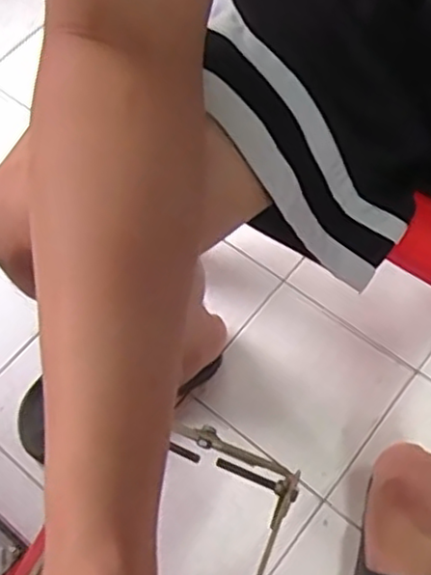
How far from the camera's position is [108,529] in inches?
9.66

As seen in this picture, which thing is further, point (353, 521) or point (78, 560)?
point (353, 521)

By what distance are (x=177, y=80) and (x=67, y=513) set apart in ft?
0.64

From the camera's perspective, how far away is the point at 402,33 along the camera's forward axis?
414mm

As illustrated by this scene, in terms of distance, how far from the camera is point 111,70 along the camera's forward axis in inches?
11.34

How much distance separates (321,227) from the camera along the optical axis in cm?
45.3

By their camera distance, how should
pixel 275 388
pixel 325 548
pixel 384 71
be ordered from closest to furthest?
pixel 384 71, pixel 325 548, pixel 275 388

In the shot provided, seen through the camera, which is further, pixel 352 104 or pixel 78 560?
pixel 352 104

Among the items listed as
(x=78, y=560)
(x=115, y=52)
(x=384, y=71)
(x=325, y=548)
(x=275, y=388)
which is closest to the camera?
(x=78, y=560)

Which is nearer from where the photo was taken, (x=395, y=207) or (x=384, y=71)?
(x=384, y=71)

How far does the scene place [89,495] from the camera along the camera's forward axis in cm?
24.8

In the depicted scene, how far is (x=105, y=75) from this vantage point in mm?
288

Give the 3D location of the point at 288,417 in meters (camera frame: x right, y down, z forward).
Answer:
(0.086, 0.155, 0.825)

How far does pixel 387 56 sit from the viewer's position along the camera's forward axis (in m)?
0.42

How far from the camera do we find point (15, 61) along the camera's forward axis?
1.11m

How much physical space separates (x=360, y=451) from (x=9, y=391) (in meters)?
0.42

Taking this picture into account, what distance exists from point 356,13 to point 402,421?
53.5cm

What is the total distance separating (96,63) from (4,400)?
0.60 metres

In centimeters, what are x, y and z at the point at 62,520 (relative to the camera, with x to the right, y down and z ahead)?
(-5.6, 8.5, 24.3)

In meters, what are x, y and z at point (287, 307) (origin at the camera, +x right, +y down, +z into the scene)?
(0.092, 0.026, 0.895)

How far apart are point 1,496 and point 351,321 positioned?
480 mm

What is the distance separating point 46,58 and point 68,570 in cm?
21.6

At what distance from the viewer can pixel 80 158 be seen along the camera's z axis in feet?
0.93
